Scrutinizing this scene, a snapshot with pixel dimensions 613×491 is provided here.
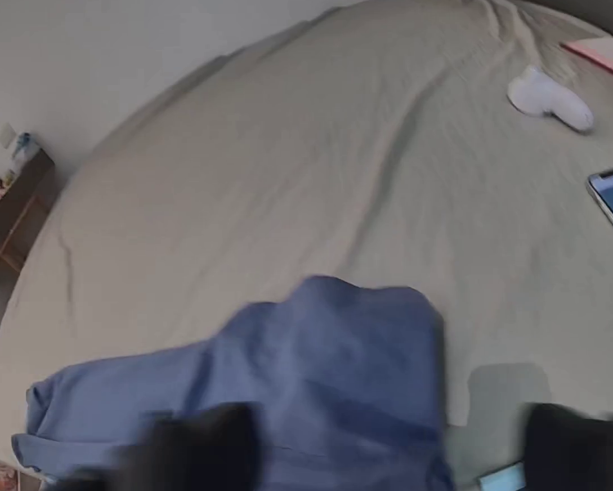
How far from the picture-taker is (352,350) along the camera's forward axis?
214 millimetres

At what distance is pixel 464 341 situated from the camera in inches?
7.96

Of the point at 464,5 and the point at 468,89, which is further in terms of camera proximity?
the point at 464,5

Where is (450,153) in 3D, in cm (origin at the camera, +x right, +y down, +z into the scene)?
(15.7, -10.7, 32.5)

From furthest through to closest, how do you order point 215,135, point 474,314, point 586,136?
point 215,135 > point 586,136 > point 474,314

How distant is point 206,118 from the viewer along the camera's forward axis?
2.520ft

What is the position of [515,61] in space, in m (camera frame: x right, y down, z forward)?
(0.325, -0.321, 0.399)

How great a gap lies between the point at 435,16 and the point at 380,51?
275 mm

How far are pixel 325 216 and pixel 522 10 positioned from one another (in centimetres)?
77.6

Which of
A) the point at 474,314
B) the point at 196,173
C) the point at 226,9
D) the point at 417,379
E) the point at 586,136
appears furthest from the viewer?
the point at 226,9

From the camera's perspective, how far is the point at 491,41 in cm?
47.1

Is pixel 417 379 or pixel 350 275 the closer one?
pixel 417 379

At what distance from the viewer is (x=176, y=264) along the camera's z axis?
0.424 metres

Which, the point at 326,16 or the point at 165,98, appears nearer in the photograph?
the point at 326,16

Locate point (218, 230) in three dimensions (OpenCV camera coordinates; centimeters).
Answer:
(-11.9, -2.0, 42.2)

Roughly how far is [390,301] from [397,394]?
0.073m

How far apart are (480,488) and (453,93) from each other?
46.9cm

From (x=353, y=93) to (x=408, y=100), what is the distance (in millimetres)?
116

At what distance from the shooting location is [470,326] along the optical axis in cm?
20.7

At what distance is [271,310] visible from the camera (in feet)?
0.928

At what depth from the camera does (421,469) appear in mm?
144

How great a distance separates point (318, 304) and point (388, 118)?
0.987ft

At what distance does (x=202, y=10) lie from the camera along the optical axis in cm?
111.7
